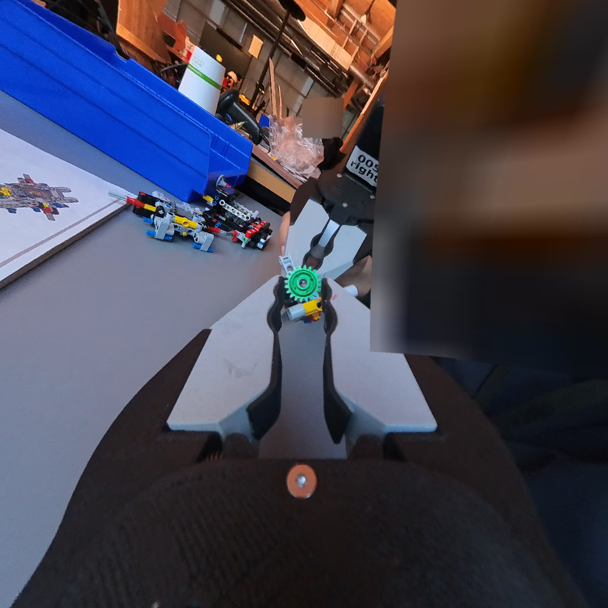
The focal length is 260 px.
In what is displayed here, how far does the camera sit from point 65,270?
18.2 cm

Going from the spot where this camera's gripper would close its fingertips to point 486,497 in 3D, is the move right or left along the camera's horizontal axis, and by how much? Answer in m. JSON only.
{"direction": "right", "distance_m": 0.037}

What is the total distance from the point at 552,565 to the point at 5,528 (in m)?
0.16

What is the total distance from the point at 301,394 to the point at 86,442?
14.1 cm

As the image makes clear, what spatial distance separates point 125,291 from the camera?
19.7 cm

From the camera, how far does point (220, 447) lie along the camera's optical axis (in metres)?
0.06

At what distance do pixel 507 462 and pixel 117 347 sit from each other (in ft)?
0.64

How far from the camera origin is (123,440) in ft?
0.20

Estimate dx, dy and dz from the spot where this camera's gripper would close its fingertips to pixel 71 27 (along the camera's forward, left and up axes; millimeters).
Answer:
(215, 335, 384)

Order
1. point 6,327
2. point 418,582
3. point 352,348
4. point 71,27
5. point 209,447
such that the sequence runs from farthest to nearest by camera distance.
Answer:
point 71,27 → point 6,327 → point 352,348 → point 209,447 → point 418,582

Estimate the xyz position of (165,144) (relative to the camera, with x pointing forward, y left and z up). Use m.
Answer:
(0.332, 0.180, 0.207)

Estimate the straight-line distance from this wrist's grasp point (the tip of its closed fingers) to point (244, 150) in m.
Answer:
0.47

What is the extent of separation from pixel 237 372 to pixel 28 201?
10.19 inches

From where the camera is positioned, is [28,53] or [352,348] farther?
[28,53]

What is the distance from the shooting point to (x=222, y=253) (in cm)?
32.3

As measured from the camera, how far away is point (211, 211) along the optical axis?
0.38m

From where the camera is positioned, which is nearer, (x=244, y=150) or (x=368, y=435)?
(x=368, y=435)

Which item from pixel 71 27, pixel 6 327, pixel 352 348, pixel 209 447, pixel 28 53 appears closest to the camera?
pixel 209 447

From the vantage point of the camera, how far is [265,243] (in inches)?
15.58

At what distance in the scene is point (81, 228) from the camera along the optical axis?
0.21 metres

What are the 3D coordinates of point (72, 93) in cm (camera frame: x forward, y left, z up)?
(31.4, 28.5, 25.9)

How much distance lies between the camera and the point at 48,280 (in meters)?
0.17

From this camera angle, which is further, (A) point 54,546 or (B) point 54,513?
(B) point 54,513

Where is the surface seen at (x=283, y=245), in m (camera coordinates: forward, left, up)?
(0.259, 0.021, 0.060)

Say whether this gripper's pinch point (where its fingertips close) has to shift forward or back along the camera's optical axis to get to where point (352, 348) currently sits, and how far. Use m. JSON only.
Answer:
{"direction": "back", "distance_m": 0.066}

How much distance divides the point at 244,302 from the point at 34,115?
0.45 metres

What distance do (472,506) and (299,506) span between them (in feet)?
0.11
